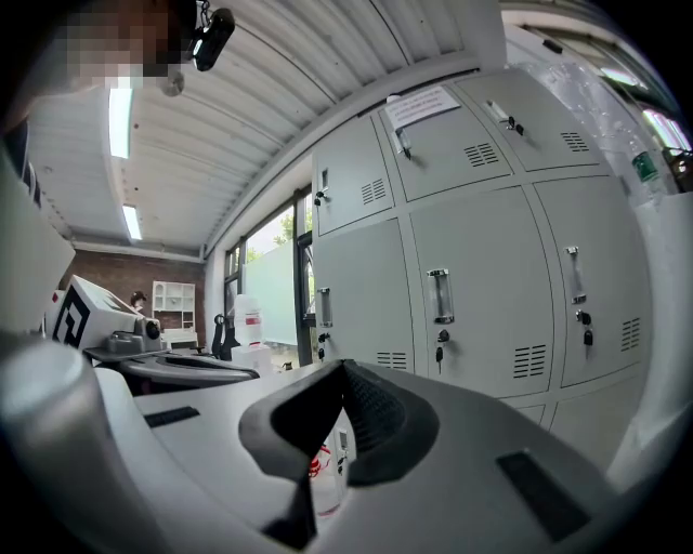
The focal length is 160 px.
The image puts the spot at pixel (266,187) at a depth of 1.75 metres.
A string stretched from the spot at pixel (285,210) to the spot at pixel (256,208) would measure 0.45 metres.
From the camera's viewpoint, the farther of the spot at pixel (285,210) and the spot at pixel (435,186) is the spot at pixel (285,210).
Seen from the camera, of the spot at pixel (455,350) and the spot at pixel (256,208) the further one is the spot at pixel (256,208).
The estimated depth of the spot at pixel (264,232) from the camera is 2.33 metres.
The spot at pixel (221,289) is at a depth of 3.01 metres.
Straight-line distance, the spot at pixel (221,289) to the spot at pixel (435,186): 3.96 metres.
